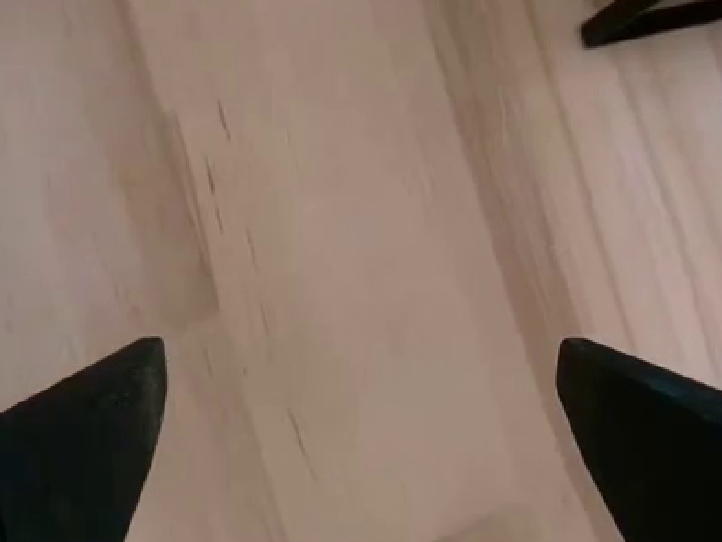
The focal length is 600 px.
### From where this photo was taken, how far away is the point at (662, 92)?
Roughly 27.9 cm.

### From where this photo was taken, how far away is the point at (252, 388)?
Roughly 20.7 cm.

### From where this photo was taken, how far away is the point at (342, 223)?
Roughly 22.3 cm.

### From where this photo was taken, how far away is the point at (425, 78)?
Roughly 24.1 cm.

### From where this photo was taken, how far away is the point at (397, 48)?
Roughly 23.8 cm.

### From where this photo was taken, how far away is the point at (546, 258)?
Roughly 25.1 cm.

